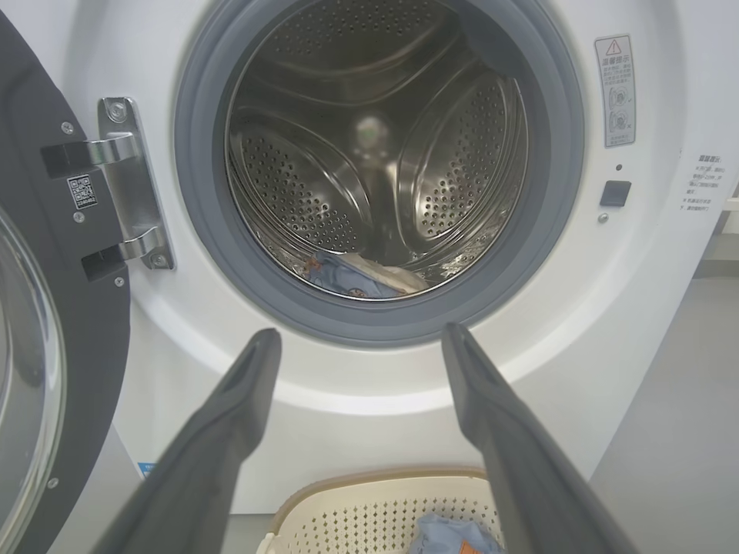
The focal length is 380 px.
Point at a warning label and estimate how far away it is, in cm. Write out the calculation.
Location: (614, 91)
Opposite edges: (612, 37), (623, 146)
Size in the image = √((623 − 612)² + (146 − 37)²) = 110 px
True size ≈ 8.1 cm
Distance = focal length × true size ÷ size in the image = 380 × 8.1 ÷ 110 = 28.0 cm
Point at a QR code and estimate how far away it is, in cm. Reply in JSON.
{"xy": [81, 191], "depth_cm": 24.8}
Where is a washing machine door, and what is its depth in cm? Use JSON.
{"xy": [32, 115], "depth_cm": 21.2}
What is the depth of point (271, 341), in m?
0.10
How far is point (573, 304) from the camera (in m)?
0.37
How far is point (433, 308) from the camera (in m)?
0.39
